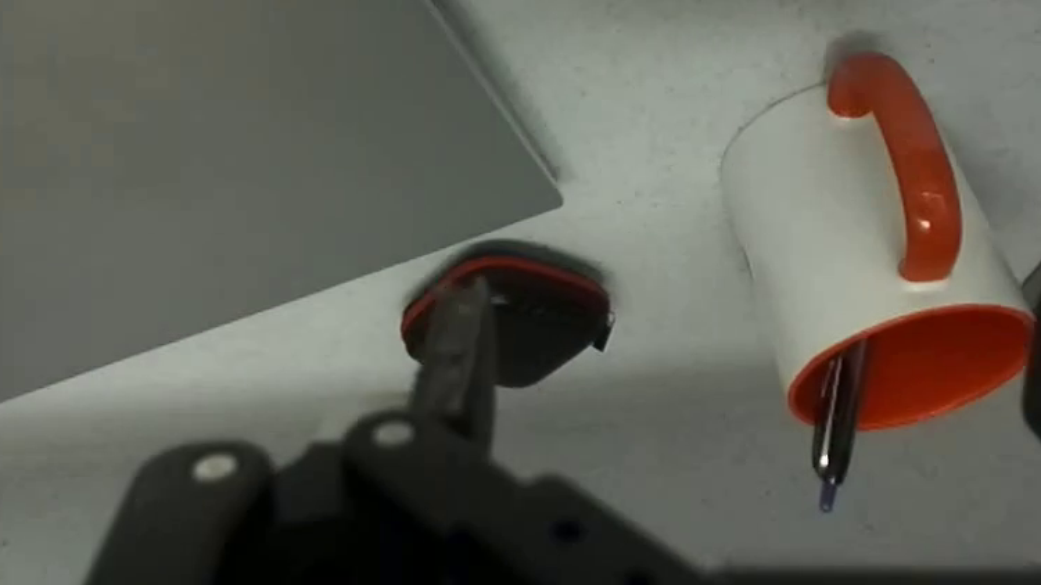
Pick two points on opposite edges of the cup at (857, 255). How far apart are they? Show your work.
True size ≈ 12.5 cm
Endpoints: (780, 101), (937, 415)
Size in the image = √((937 - 780)² + (415 - 101)²) = 351 px
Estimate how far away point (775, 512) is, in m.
0.526
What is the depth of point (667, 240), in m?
0.427
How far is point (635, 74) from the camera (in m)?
0.344
